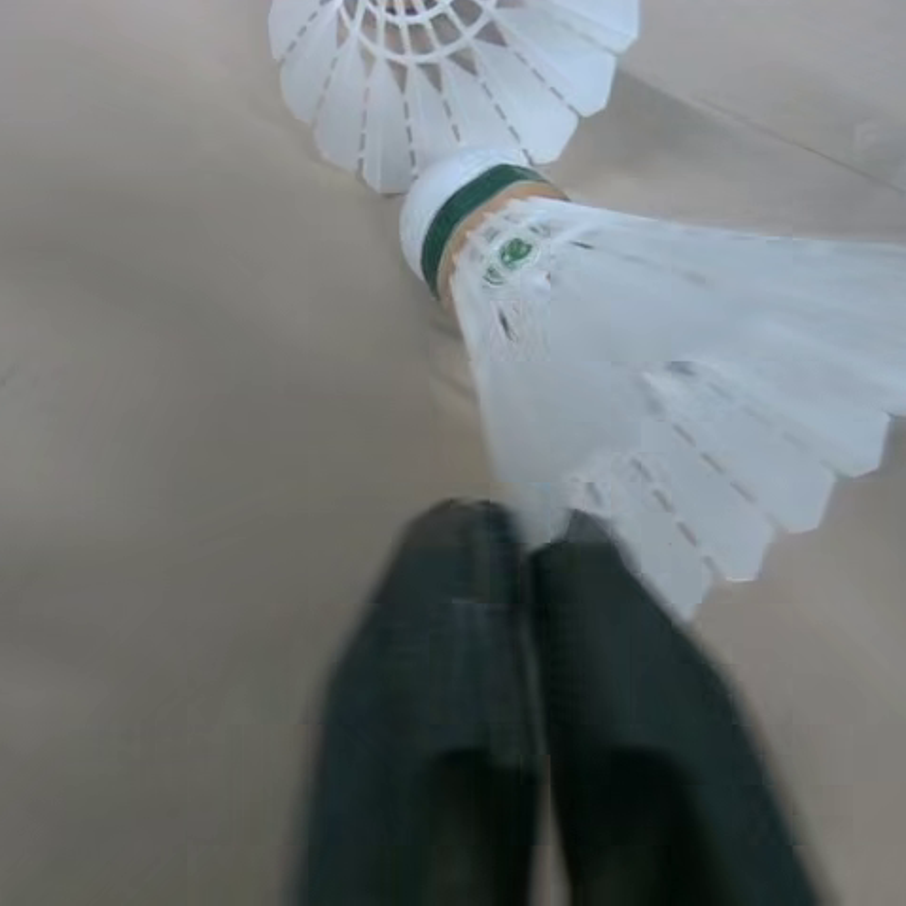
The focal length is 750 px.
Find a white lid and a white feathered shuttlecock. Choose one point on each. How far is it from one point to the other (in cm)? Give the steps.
White lid: pixel (449, 176), depth ≈ 12.3 cm
White feathered shuttlecock: pixel (401, 82), depth ≈ 14.3 cm
Gap across the image ≈ 2.7 cm
Depth gap = 14.3 − 12.3 = 2.0 cm
Straight-line distance = √(gap across the image² + depth gap²) = √(2.7² + 2.0²) = 3.4 cm
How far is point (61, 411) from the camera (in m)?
0.102
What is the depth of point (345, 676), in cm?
6.6
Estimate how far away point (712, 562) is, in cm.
9.7
